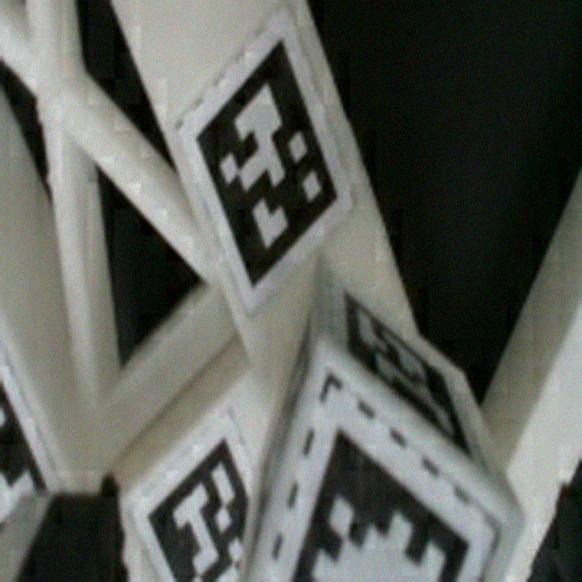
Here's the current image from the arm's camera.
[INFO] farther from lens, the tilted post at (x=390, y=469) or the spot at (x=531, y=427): The spot at (x=531, y=427).
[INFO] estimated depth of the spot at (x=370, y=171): 7.7 inches.
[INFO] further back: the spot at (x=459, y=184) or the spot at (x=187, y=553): The spot at (x=459, y=184).
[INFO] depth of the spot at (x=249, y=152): 3.9 inches.
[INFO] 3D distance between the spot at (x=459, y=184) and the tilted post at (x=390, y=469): 5.5 inches.
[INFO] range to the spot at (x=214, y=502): 4.4 inches.
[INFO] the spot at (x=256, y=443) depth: 4.3 inches.
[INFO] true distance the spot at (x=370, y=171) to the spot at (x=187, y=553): 4.4 inches.
